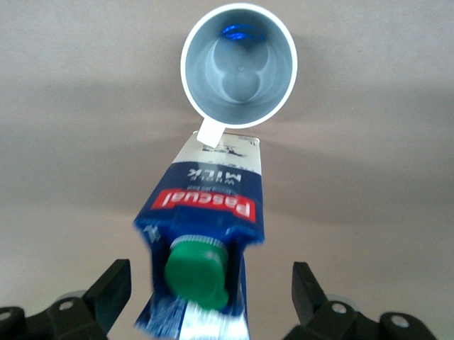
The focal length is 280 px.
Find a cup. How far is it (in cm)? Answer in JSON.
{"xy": [240, 63], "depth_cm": 27.4}
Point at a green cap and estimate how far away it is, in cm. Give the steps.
Pixel: (194, 272)
Opposite edges: (196, 235), (196, 302)
Apparent span = 302 − 235 = 67 px
Real span ≈ 3.3 cm
Distance from the camera = focal length × real span ÷ apparent span = 280 × 3.3 ÷ 67 = 13.8 cm
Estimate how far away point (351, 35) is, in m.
0.259
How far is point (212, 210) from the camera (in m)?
0.148
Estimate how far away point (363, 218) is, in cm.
33.2
